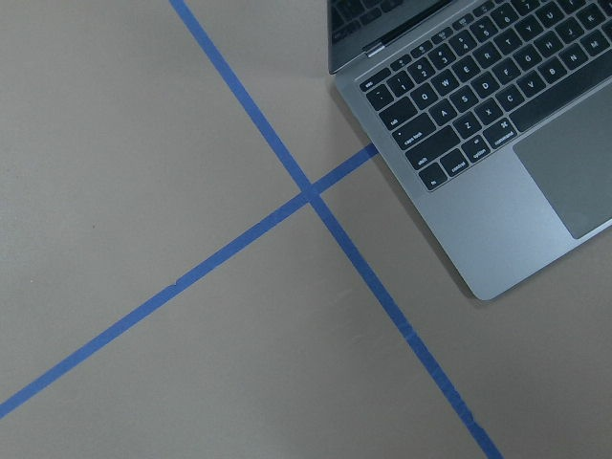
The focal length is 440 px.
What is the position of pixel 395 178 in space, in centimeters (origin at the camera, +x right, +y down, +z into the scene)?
(7.1, -4.2, 35.3)

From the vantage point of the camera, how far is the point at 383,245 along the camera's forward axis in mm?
352

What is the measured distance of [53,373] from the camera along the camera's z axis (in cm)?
37.0

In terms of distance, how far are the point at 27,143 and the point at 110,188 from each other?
8.6 centimetres

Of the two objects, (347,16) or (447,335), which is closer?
(347,16)

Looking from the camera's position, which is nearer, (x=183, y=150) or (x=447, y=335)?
(x=447, y=335)

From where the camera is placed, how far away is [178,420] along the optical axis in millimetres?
359

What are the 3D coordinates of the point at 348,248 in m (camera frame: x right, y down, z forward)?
(0.034, 0.013, 0.354)

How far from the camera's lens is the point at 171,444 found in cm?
35.9

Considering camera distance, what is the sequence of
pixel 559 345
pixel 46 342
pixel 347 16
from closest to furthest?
pixel 347 16 < pixel 559 345 < pixel 46 342

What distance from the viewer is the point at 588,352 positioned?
1.099 feet

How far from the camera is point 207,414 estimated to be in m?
0.357

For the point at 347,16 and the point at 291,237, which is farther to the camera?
the point at 291,237

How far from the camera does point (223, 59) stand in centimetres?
36.9

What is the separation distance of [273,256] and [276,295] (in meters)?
0.031

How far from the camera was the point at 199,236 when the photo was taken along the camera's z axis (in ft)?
1.195

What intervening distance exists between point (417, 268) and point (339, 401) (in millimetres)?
121

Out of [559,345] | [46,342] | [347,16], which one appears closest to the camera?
[347,16]

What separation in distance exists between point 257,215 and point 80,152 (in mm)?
161

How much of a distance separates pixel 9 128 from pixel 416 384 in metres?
0.403

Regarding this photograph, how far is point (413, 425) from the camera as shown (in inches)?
13.53

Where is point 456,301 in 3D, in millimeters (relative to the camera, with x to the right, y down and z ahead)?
(117, 55, 345)

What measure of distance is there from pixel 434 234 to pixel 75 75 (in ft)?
1.080
